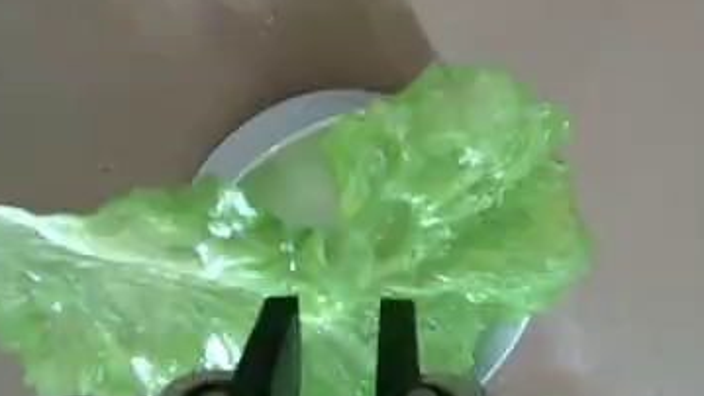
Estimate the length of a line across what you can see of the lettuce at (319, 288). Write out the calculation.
True size ≈ 12.6 cm
Endpoints: (26, 375), (577, 212)
Size in the image = √((577 - 26)² + (375 - 212)²) = 575 px
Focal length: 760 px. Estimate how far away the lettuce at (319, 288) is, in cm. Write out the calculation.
Depth = focal length · true size / size in the image = 760 · 12.6 / 575 = 16.7 cm
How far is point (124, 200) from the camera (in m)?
0.163
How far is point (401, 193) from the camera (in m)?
0.166
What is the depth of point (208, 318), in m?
0.164
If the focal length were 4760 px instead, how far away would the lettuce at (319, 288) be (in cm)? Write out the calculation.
Depth = focal length · true size / size in the image = 4760 · 12.6 / 575 = 104.3 cm
